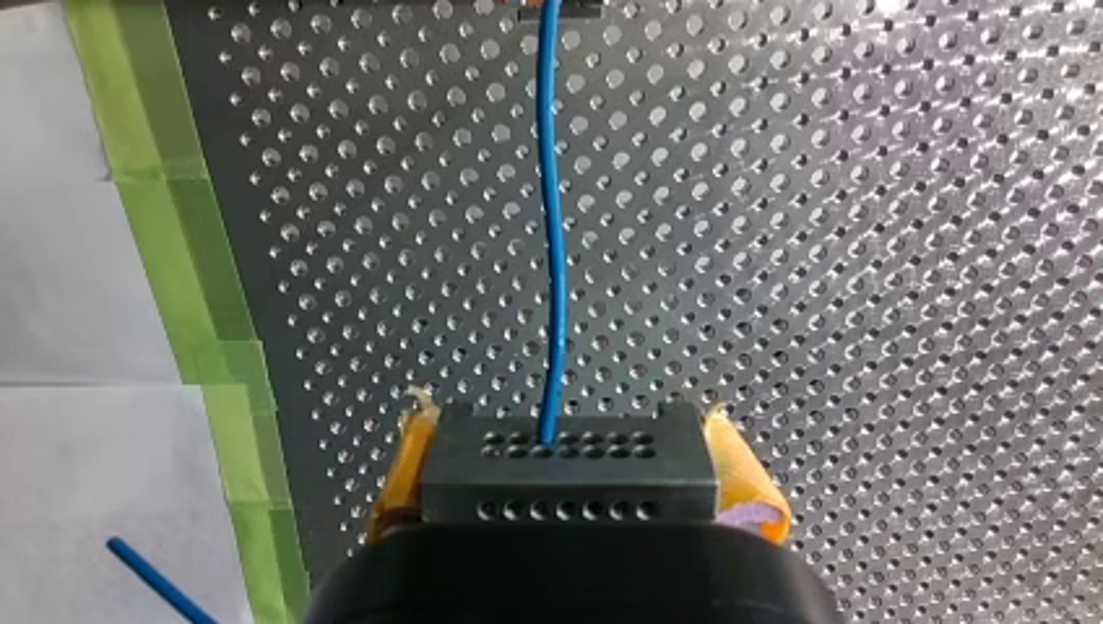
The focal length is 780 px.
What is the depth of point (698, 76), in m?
0.39
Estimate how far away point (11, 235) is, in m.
0.43
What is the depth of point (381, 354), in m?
0.45
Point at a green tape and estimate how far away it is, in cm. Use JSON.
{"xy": [120, 29], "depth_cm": 38.4}
